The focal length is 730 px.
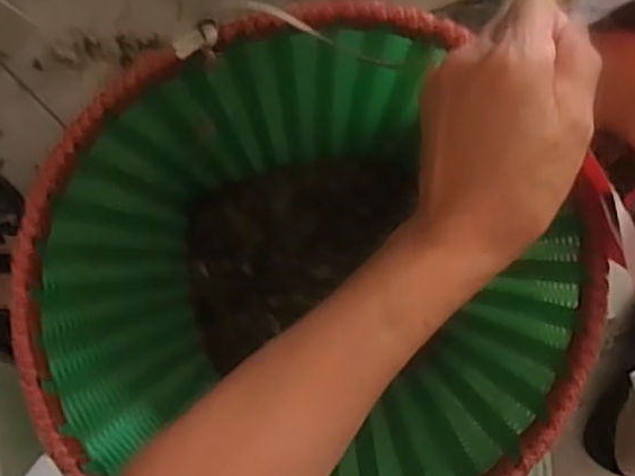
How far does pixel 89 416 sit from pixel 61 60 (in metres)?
0.420

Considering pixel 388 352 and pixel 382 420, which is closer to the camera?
pixel 388 352

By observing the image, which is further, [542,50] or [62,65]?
[62,65]

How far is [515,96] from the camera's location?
284 mm

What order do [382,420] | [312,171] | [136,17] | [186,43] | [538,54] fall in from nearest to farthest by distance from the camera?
[538,54]
[186,43]
[382,420]
[312,171]
[136,17]

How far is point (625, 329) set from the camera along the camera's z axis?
2.328 ft

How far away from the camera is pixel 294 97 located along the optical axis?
549 millimetres

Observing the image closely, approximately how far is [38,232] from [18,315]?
49mm

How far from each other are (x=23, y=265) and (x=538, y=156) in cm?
28.6

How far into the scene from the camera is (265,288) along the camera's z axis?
67.7 cm

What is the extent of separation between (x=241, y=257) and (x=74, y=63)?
26.0 cm

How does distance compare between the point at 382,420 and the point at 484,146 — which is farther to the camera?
the point at 382,420

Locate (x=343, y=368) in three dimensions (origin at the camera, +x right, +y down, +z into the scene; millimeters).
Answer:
(11, 53, 286)

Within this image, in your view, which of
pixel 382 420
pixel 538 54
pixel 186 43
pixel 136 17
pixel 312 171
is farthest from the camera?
pixel 136 17

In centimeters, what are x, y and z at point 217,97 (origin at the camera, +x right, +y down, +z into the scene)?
(-6.9, -9.6, 51.4)

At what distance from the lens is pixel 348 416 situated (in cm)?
29.0

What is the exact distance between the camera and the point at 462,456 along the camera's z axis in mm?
458

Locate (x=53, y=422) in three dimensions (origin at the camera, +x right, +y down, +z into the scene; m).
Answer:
(-0.153, 0.108, 0.415)

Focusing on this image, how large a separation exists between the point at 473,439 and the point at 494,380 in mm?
63

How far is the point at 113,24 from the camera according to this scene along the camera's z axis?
73.6 cm

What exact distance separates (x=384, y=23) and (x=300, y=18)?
48 mm

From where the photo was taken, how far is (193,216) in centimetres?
67.2

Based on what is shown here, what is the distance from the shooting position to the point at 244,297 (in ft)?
2.244
